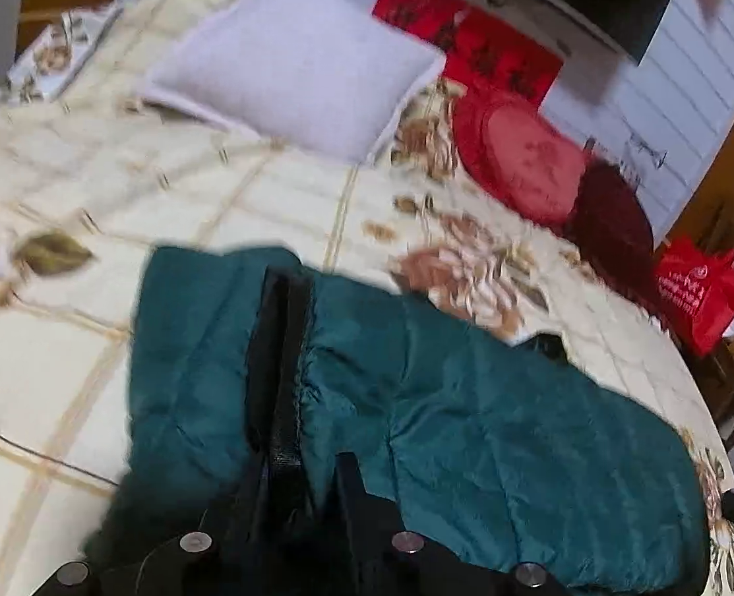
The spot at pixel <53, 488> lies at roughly 0.131 meters from the camera.
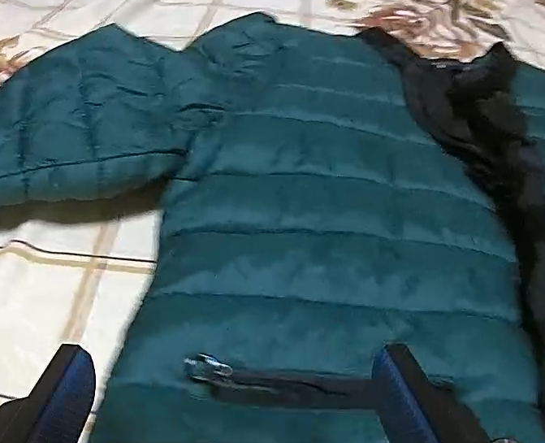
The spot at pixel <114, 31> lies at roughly 0.352 meters from the camera.
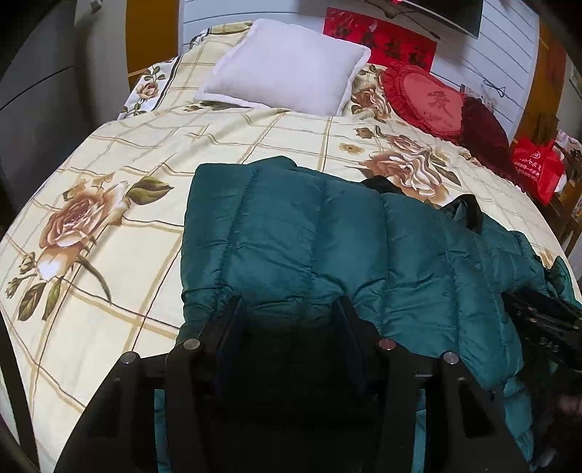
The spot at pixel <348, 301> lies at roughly 0.106 meters from the camera.
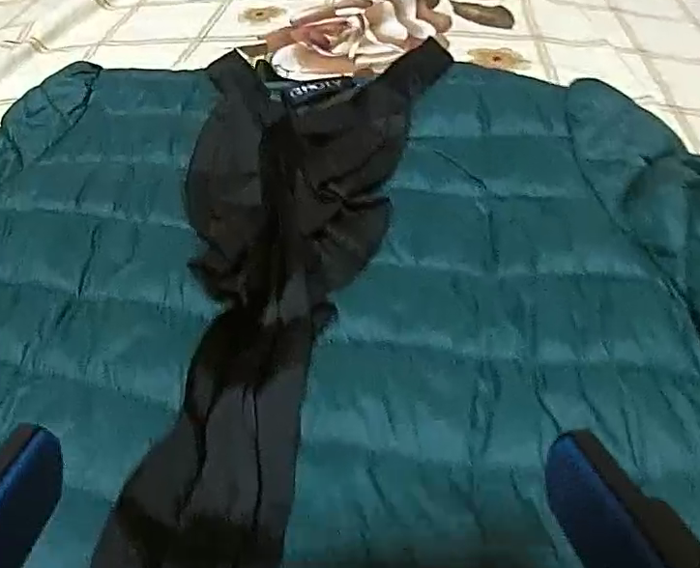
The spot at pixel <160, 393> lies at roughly 0.229 meters from the camera.
